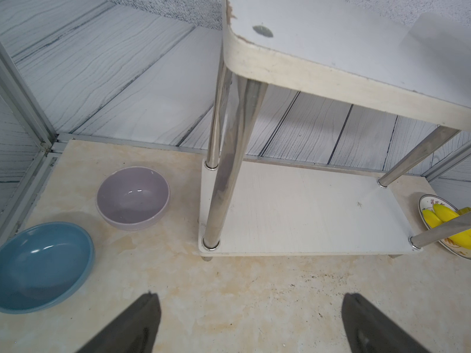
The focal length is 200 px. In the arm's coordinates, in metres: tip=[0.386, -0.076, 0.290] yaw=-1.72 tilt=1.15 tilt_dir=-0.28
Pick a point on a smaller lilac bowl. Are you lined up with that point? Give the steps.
Smaller lilac bowl: at (133, 194)
Spot straight below the gripper: (197, 335)
Offset right in the image ≈ -0.152 m
Offset up in the image ≈ 0.203 m
Image right, in the arm's axes = (cos(yaw), sin(yaw)) = (cos(-1.72), sin(-1.72)) = (-0.149, -0.989)
Image up, in the arm's axes = (-sin(yaw), cos(yaw)) = (0.989, -0.149)
Move = offset right · image right + offset up · image up = -0.152 · (-0.149, -0.989) + 0.203 · (0.989, -0.149) = (0.223, 0.120) m
Target = tip + move = (0.386, -0.076) + (0.223, 0.120) = (0.609, 0.044) m
Length of the move = √(0.223² + 0.120²) = 0.253 m
Lined up (within 0.02 m)? 0.253 ≥ 0.02, so no
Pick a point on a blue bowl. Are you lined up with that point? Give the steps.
Blue bowl: at (39, 267)
Spot straight below the gripper: (197, 335)
Offset right in the image ≈ -0.244 m
Offset up in the image ≈ 0.075 m
Image right, in the arm's axes = (cos(yaw), sin(yaw)) = (cos(-1.72), sin(-1.72)) = (-0.149, -0.989)
Image up, in the arm's axes = (-sin(yaw), cos(yaw)) = (0.989, -0.149)
Move = offset right · image right + offset up · image up = -0.244 · (-0.149, -0.989) + 0.075 · (0.989, -0.149) = (0.111, 0.230) m
Target = tip + move = (0.386, -0.076) + (0.111, 0.230) = (0.497, 0.154) m
Length of the move = √(0.111² + 0.230²) = 0.255 m
Lined up (within 0.02 m)? 0.255 ≥ 0.02, so no
